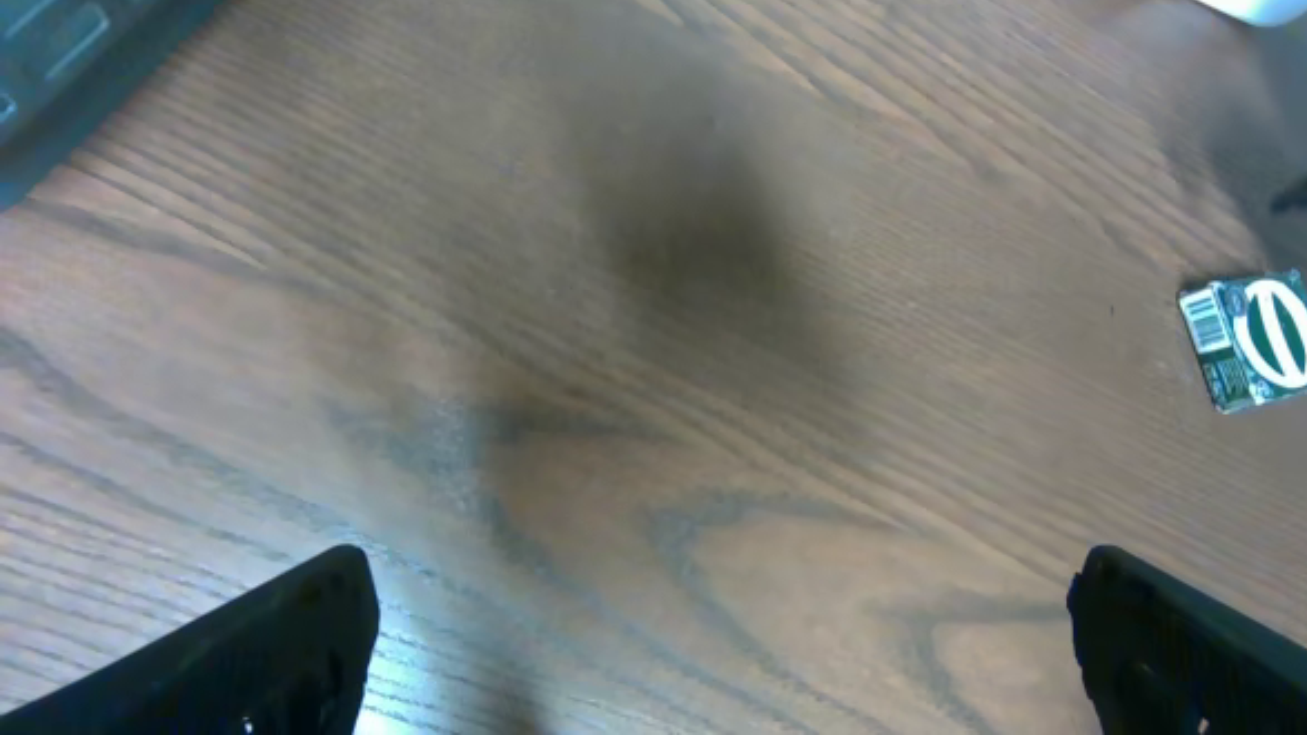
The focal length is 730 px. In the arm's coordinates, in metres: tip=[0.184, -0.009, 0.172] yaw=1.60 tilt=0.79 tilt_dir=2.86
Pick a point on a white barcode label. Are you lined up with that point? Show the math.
White barcode label: pixel (1199, 304)
Going straight down, the gripper lands at: (567, 560)
Gap right in the image ~ 0.317 m
Gap up in the image ~ 0.131 m
Image right, in the arm's axes = (cos(yaw), sin(yaw)) = (cos(1.60), sin(1.60)) = (-0.029, 1.000)
Image up, in the arm's axes = (-sin(yaw), cos(yaw)) = (-1.000, -0.029)
Move = gap right * image right + gap up * image up = 0.317 * (-0.029, 1.000) + 0.131 * (-1.000, -0.029) = (-0.140, 0.313) m
Goal = tip + move = (0.184, -0.009) + (-0.140, 0.313) = (0.044, 0.304) m
Length of the move = sqrt((-0.140)**2 + 0.313**2) = 0.343 m
Lined up (within 0.02 m)? 0.343 >= 0.02, so no
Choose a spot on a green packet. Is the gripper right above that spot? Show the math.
Green packet: pixel (1259, 337)
Going straight down, the gripper lands at: (567, 560)
Gap right in the image ~ 0.344 m
Gap up in the image ~ 0.112 m
Image right, in the arm's axes = (cos(yaw), sin(yaw)) = (cos(1.60), sin(1.60)) = (-0.029, 1.000)
Image up, in the arm's axes = (-sin(yaw), cos(yaw)) = (-1.000, -0.029)
Move = gap right * image right + gap up * image up = 0.344 * (-0.029, 1.000) + 0.112 * (-1.000, -0.029) = (-0.122, 0.341) m
Goal = tip + move = (0.184, -0.009) + (-0.122, 0.341) = (0.062, 0.332) m
Length of the move = sqrt((-0.122)**2 + 0.341**2) = 0.362 m
Lined up (within 0.02 m)? 0.362 >= 0.02, so no
